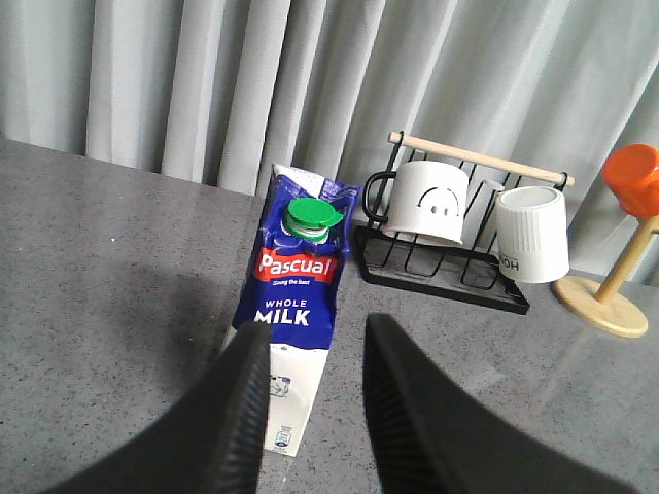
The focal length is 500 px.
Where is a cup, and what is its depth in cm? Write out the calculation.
Location: (531, 221)
Endpoints: (529, 186), (534, 282)
Span in the image = √((534 − 529)² + (282 − 186)²) = 96 px
Physical span ≈ 11.8 cm
Distance from the camera = focal length × physical span ÷ span in the image = 500 × 11.8 ÷ 96 = 61.5 cm
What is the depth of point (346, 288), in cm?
61.5
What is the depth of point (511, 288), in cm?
71.5
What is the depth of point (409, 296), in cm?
63.8
